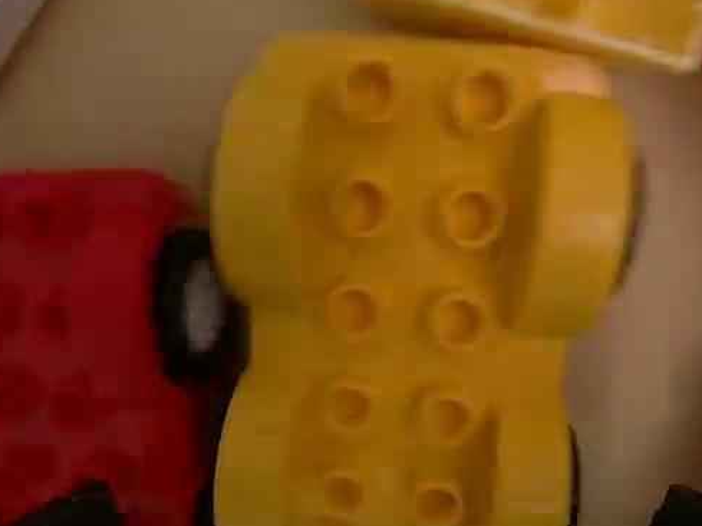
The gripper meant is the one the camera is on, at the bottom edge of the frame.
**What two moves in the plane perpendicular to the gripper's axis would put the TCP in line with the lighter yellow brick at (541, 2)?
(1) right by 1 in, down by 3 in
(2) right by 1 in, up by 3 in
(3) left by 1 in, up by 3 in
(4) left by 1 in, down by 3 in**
(2)

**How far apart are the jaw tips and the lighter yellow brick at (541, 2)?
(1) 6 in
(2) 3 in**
(2)

